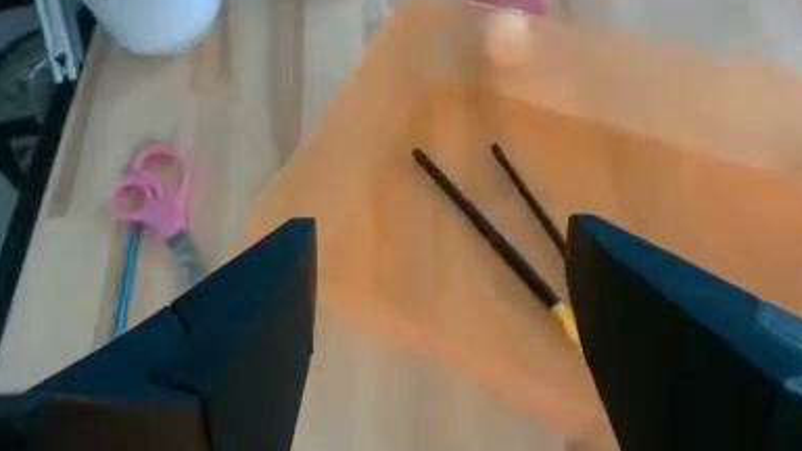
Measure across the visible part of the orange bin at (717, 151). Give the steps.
True span ≈ 19.5 cm
Opposite edges: (517, 405), (609, 31)
Span in pixels = sqrt((609 - 517)^2 + (405 - 31)^2) = 385 px
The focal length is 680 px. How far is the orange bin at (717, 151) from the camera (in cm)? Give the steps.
Depth = focal length * true span / span in pixels = 680 * 19.5 / 385 = 34.4 cm
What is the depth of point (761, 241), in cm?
34.1
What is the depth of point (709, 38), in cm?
42.1
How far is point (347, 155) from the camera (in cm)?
39.4
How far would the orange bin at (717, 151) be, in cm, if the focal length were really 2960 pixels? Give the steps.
Depth = focal length * true span / span in pixels = 2960 * 19.5 / 385 = 149.9 cm
